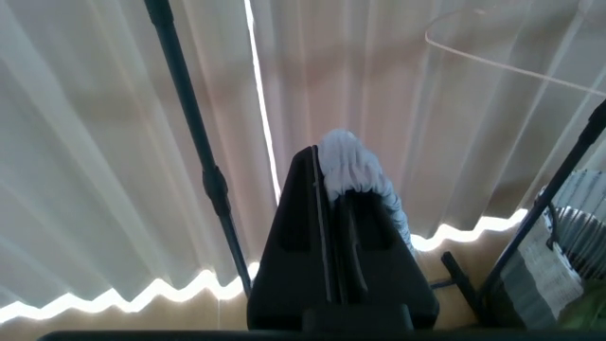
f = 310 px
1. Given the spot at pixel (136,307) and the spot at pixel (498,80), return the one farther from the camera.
The spot at pixel (136,307)
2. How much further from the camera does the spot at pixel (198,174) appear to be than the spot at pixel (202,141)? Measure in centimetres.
40.1 centimetres
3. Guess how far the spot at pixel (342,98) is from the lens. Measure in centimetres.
79.6 centimetres
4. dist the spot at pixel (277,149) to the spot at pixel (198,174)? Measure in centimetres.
23.9 centimetres
